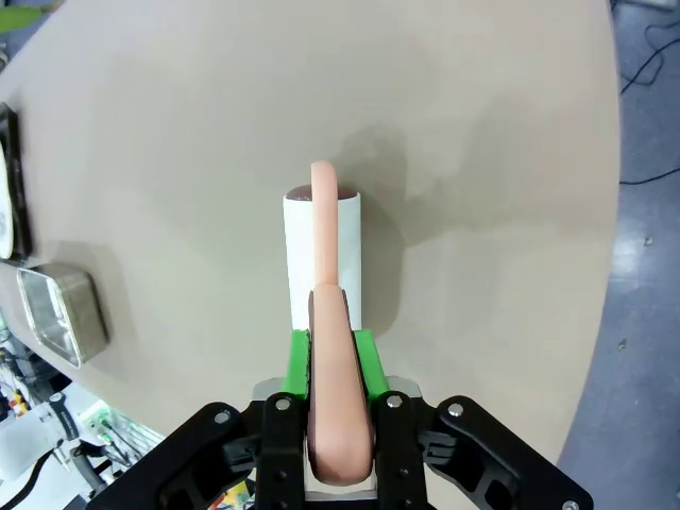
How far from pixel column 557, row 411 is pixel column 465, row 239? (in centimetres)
13.6
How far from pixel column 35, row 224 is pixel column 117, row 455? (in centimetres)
75.2
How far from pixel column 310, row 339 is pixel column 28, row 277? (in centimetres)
54.5
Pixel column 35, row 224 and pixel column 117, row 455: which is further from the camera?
pixel column 117, row 455
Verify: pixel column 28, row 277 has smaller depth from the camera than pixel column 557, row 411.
No
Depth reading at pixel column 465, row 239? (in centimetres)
21.7
